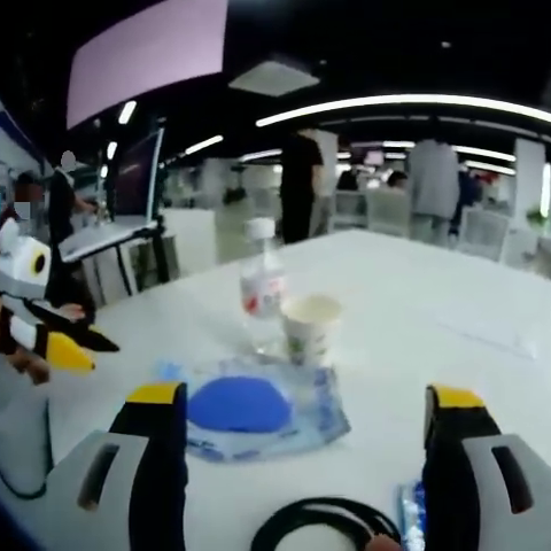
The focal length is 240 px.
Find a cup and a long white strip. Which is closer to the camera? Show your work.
Cup: pixel (311, 316), depth ≈ 26.6 cm
Long white strip: pixel (401, 98), depth ≈ 276.7 cm
Comparison: 26.6 < 276.7
Closer: cup
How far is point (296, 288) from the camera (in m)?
0.52
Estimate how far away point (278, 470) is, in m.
0.17
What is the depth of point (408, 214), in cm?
199.6
